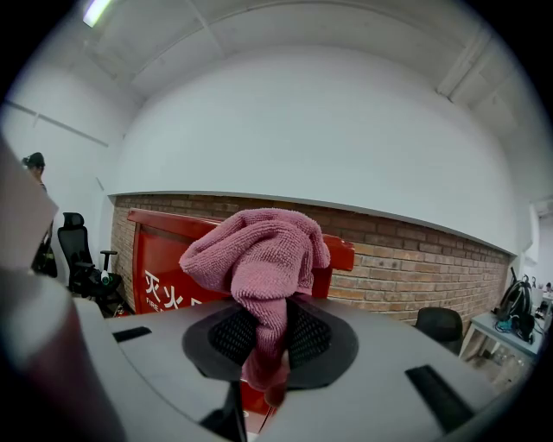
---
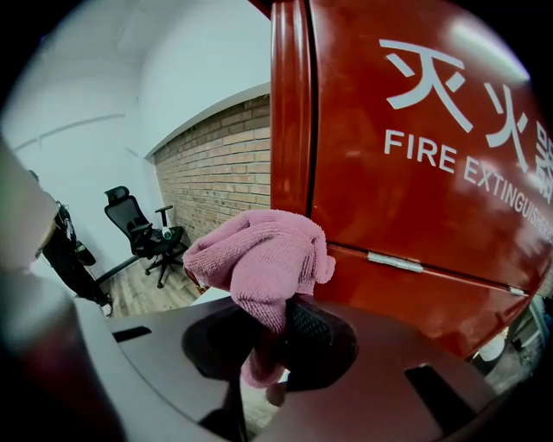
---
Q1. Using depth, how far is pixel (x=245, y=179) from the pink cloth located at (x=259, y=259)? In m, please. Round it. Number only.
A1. 0.73

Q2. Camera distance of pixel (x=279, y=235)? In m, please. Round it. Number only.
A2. 0.08

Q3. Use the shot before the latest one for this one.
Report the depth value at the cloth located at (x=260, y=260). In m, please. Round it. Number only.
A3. 0.07

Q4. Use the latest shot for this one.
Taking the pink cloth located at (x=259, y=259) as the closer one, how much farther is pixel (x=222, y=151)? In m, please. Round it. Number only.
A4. 0.64

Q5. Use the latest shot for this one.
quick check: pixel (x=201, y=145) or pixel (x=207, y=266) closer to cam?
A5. pixel (x=207, y=266)

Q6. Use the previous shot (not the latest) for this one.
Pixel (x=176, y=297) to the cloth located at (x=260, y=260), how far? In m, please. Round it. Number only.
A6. 0.16

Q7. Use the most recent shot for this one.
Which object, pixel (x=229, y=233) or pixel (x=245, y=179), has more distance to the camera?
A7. pixel (x=245, y=179)

